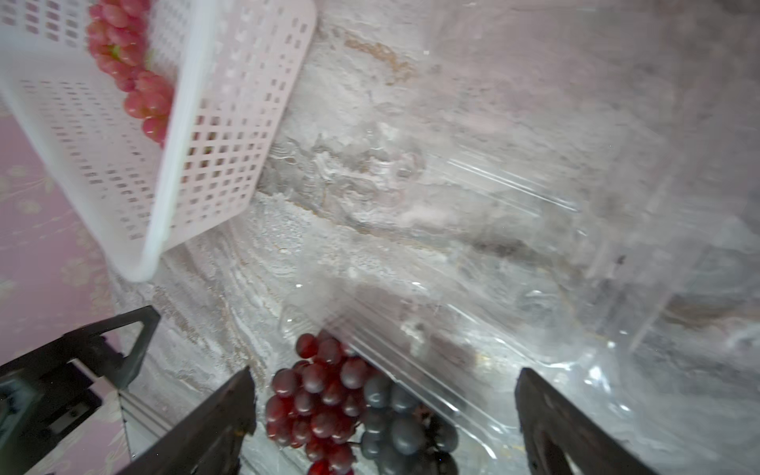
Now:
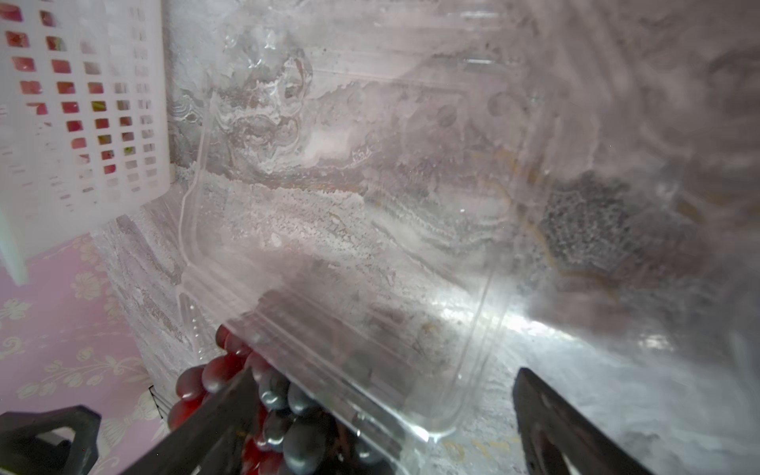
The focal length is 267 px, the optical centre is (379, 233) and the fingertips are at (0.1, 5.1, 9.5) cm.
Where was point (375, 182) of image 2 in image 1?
[459, 251]
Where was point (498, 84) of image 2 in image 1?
[561, 217]
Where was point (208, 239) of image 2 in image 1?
[274, 257]
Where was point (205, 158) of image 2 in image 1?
[294, 193]
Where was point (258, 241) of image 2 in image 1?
[332, 269]
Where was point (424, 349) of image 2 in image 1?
[472, 372]
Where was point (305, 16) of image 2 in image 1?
[429, 131]
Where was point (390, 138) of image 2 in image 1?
[479, 226]
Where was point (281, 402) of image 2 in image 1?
[383, 401]
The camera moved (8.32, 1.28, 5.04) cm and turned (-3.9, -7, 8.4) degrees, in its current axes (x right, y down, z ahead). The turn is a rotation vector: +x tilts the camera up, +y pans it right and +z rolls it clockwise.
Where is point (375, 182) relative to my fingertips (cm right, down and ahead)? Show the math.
In image 1: (459, 251)
Lens distortion: small
Without the rotation = (459, 251) rotated by (3.9, 7, -8.4) degrees = (496, 218)
Shift in x = 496 - 375 = 121 px
Pixels from centre = 496 - 379 = 117 px
Depth = (focal length · move right - pixels from centre · move ahead) / shift = (267 · 8.32 - 117 · 5.04) / 121 = (2221.44 - 589.68) / 121 = 1631.76 / 121 = 13.5 cm
Right of the camera ≈ -0.2 cm
Down from the camera ≈ -2.4 cm
Offset = (right, down, depth) - fingertips = (-0.2, -2.4, 13.5) - (0.1, 5.1, 9.5) = (-0.3, -7.5, 4.0) cm
Between the fingers? no
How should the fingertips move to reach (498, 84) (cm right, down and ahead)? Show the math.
In image 1: (561, 217)
Lens distortion: small
Without the rotation = (561, 217) rotated by (3.9, 7, -8.4) degrees = (609, 164)
Shift in x = 609 - 498 = 111 px
Pixels from centre = 609 - 379 = 230 px
Depth = (focal length · move right - pixels from centre · move ahead) / shift = (267 · 8.32 - 230 · 5.04) / 111 = (2221.44 - 1159.2) / 111 = 1062.24 / 111 = 9.6 cm
Right of the camera ≈ 4.2 cm
Down from the camera ≈ -5.0 cm
Offset = (right, down, depth) - fingertips = (4.2, -5.0, 9.6) - (0.1, 5.1, 9.5) = (4.1, -10.1, 0.1) cm
Between the fingers? no
